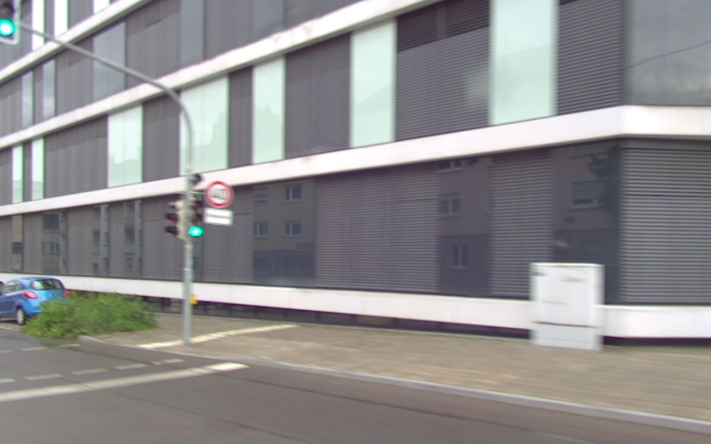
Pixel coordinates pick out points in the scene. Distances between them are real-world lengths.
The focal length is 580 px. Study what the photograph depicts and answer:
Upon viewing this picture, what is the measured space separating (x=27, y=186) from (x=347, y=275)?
22.7 m

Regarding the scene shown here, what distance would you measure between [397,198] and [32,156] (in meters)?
23.3

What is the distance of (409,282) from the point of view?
1388 centimetres

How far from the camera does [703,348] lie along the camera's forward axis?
10660 millimetres

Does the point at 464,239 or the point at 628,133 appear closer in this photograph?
the point at 628,133

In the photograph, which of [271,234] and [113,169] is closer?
[271,234]

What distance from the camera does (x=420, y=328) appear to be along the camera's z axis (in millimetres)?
13700

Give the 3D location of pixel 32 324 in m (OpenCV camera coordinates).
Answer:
(-9.32, 2.88, 16.54)

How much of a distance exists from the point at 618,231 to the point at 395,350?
4.66 metres

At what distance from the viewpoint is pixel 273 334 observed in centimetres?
1413

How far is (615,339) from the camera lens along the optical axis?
10.8 meters

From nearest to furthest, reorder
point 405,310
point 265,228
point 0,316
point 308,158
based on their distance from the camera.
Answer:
1. point 405,310
2. point 308,158
3. point 265,228
4. point 0,316

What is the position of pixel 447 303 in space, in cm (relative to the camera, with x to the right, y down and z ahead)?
(204, 176, 1277)

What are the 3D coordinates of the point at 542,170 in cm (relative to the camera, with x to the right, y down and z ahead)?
(379, -99, 1185)

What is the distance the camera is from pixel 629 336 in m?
10.3

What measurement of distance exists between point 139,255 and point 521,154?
1590cm

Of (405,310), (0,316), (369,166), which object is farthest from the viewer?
(0,316)

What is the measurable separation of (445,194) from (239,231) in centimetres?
762

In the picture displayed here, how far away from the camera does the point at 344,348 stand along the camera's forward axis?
11.2 metres

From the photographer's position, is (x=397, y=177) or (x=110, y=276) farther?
(x=110, y=276)

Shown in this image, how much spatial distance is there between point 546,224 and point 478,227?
4.94 ft

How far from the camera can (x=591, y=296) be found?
33.8ft

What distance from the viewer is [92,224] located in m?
25.2
